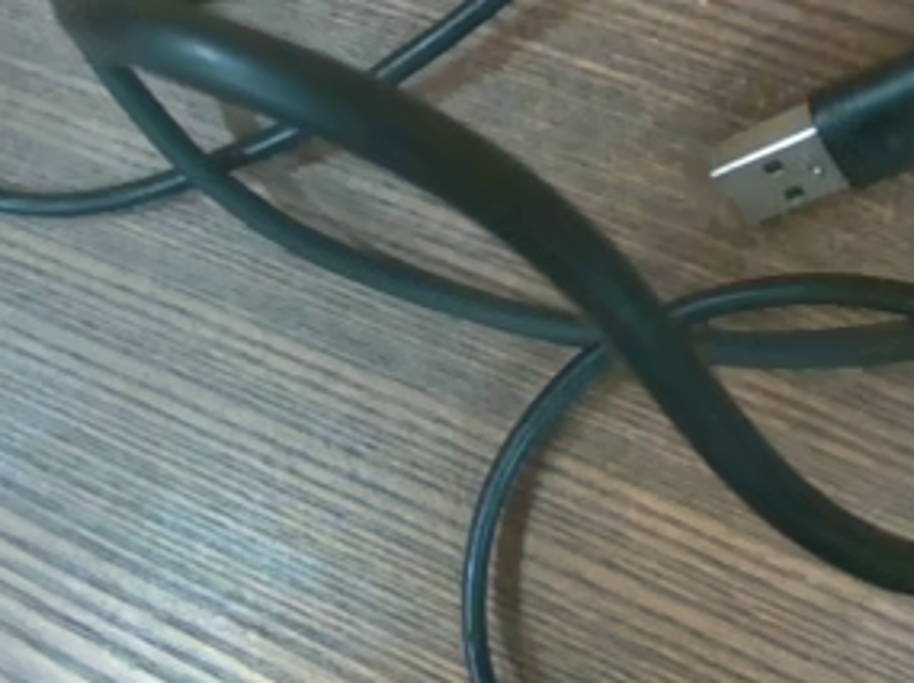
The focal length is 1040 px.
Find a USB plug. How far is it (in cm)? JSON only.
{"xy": [912, 107], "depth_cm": 11.2}
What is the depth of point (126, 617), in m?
0.169
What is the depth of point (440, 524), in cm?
14.8
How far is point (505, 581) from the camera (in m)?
0.147
